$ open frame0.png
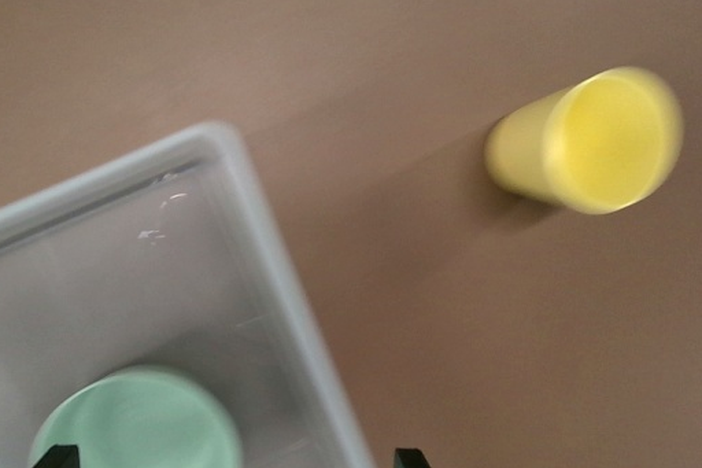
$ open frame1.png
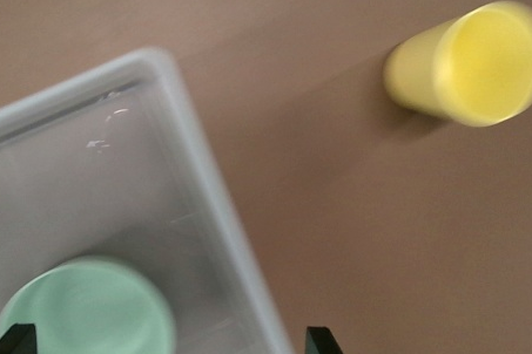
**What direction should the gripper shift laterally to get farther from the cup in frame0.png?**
left

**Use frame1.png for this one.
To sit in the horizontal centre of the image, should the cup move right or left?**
left

